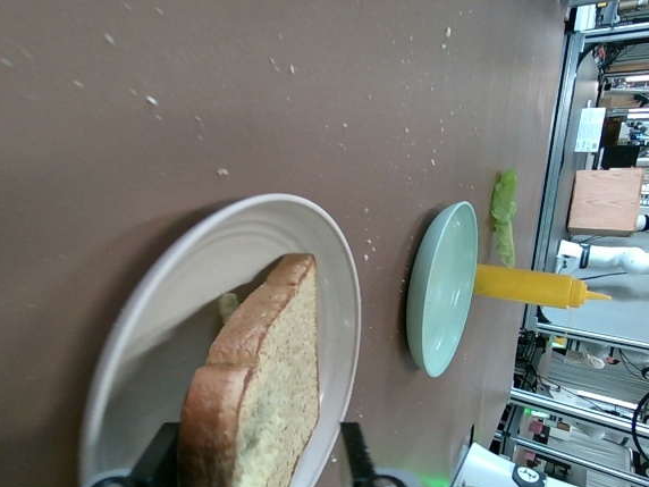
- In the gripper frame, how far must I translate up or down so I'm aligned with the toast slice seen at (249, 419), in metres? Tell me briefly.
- 0.013m up in the wrist view.
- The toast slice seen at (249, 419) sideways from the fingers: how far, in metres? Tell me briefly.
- Estimate: 0.004m left.
